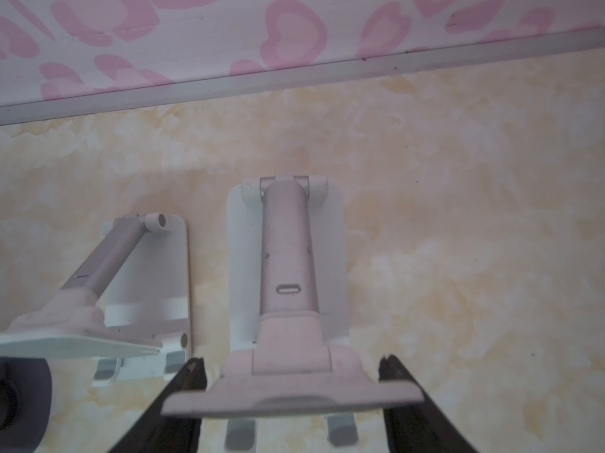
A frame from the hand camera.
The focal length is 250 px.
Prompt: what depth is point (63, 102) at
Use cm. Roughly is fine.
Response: Around 23 cm.

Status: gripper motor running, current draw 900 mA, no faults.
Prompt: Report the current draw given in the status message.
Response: The current draw is 900 mA.

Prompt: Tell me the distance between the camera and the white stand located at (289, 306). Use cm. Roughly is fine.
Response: Around 9 cm.

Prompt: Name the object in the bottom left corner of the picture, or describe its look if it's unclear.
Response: It is a dark, rounded object with a grey-purple rim, only partly in view.

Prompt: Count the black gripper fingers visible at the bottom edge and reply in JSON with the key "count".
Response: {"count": 2}

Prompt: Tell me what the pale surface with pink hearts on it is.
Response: A heart-patterned wall or panel

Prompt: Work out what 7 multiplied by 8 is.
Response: 56

